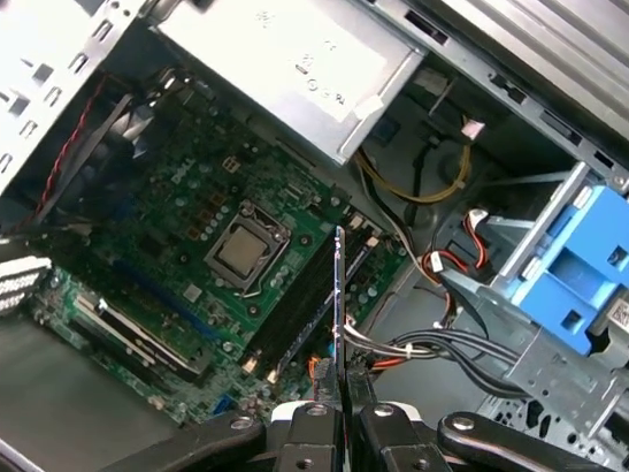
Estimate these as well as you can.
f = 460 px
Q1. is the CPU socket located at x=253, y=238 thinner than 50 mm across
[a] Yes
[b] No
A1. b

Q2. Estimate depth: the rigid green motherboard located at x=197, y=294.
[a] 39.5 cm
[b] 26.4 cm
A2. a

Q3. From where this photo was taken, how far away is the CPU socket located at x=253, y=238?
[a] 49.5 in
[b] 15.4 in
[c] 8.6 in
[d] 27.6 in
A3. b

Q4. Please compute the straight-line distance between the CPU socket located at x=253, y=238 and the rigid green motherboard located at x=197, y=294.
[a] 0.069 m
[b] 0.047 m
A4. a

